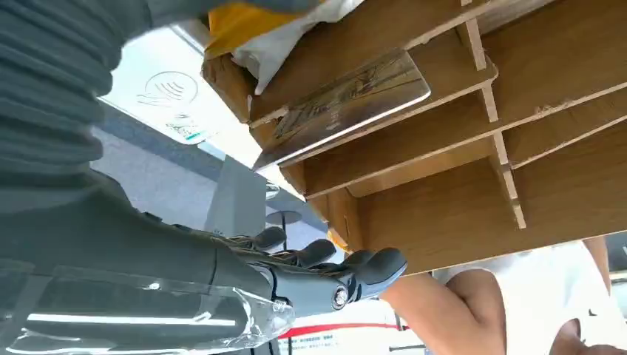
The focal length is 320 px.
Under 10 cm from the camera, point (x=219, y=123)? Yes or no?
no
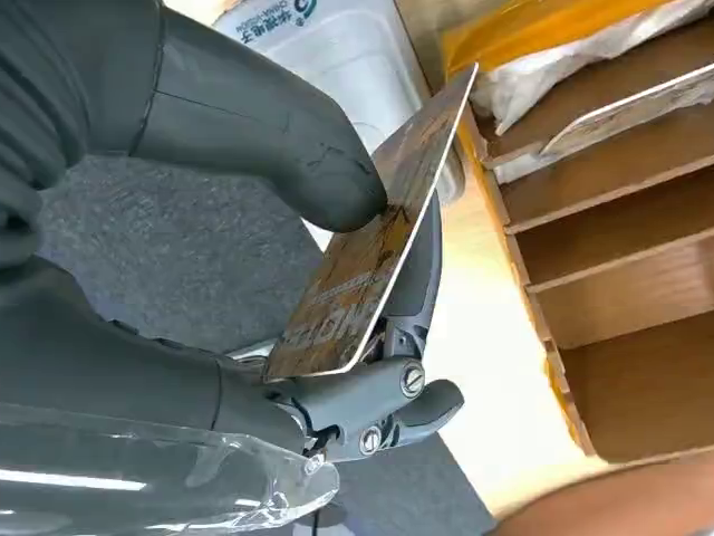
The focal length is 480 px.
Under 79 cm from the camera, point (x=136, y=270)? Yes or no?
no
